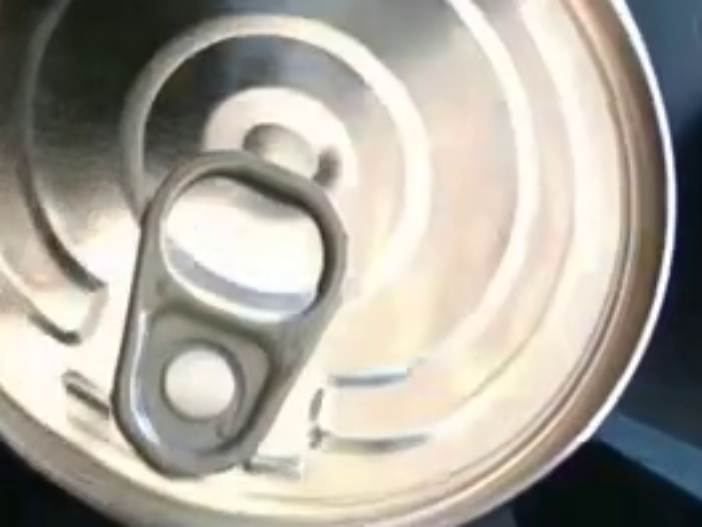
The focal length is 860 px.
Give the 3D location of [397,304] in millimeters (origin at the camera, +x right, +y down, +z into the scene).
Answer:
(4, 4, 83)

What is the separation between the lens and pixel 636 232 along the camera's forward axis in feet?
0.281

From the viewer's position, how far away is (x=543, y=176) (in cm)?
8.6

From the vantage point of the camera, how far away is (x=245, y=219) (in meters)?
0.080

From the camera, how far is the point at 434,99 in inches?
3.38

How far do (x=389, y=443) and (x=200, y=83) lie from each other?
0.124 ft

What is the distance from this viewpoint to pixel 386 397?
0.080 metres

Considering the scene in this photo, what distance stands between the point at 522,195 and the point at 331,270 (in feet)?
0.066

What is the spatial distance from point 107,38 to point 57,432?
37mm

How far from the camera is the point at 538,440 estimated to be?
0.265 feet

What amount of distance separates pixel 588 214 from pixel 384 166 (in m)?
0.019

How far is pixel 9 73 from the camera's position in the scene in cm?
7.6

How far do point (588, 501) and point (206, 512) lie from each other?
41 millimetres

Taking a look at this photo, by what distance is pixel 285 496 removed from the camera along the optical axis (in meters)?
0.075

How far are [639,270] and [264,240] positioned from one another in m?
0.035

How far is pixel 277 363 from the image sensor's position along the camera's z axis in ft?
0.250

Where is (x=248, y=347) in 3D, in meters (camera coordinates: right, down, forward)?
(-0.009, 0.007, 0.076)

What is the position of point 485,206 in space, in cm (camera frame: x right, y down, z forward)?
(1.2, -0.5, 8.6)
